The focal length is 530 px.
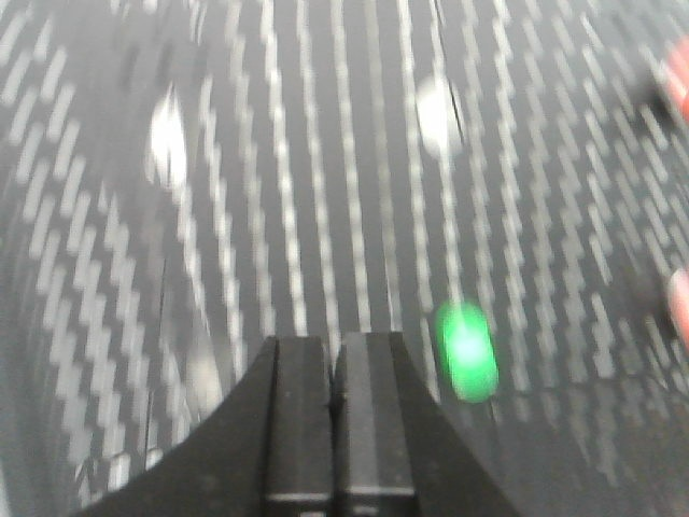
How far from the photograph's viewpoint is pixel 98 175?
24.8 cm

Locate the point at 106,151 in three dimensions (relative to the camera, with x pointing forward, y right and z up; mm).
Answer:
(248, -105, 39)

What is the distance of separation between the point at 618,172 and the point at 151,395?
252 mm

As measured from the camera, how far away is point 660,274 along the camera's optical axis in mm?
276

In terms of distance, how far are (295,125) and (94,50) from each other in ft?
0.33

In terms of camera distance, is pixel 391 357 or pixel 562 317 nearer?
pixel 391 357

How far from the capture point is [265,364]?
99mm

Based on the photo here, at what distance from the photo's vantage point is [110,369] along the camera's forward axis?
0.822 ft

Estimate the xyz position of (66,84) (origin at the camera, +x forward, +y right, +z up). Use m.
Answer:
(0.249, -0.124, 0.070)

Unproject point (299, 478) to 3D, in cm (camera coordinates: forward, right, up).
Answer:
(7.5, -0.5, -3.4)

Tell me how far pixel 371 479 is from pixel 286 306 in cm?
18.3

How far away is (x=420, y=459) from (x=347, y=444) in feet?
0.04

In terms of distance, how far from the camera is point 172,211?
0.25 m

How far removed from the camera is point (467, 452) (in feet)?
0.25

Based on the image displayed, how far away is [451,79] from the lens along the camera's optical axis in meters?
0.25

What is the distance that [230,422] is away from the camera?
0.08 meters

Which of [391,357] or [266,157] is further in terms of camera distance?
[266,157]

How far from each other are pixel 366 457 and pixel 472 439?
22.2 centimetres

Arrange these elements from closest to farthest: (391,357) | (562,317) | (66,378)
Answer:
(391,357), (66,378), (562,317)

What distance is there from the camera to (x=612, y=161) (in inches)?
10.46

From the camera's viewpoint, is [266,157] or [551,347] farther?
[551,347]

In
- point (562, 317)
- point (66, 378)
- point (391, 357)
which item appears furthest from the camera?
point (562, 317)
